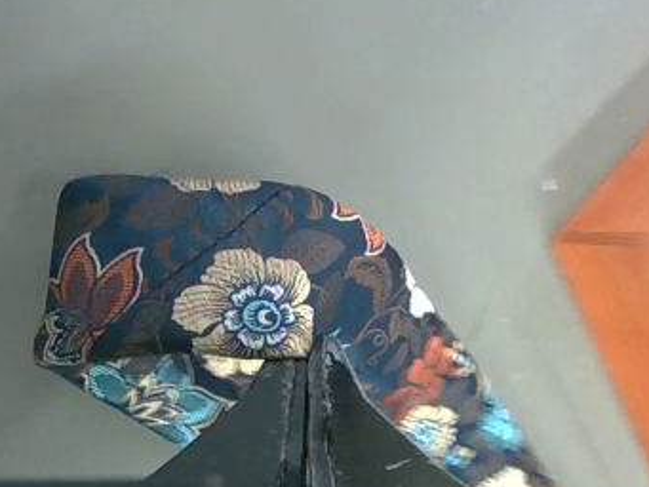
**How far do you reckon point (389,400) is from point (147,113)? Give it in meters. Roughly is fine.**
0.09 m

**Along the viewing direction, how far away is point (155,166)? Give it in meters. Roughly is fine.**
0.19 m

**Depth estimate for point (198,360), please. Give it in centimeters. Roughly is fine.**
15 cm

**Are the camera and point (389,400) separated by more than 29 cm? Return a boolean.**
false

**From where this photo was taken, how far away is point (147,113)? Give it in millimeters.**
186 mm

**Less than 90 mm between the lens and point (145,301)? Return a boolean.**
false

